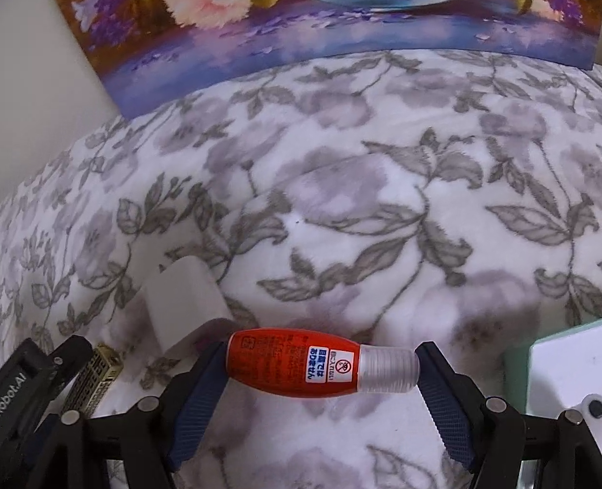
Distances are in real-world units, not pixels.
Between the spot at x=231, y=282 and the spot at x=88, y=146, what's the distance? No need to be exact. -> 309 millimetres
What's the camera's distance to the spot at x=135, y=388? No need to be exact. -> 154 millimetres
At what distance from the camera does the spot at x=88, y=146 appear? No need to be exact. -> 297 millimetres
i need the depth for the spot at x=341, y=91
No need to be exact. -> 218 millimetres
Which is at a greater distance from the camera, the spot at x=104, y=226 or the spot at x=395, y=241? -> The spot at x=104, y=226
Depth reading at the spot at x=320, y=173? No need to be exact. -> 174 millimetres
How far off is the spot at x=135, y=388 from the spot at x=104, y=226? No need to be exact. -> 144 millimetres
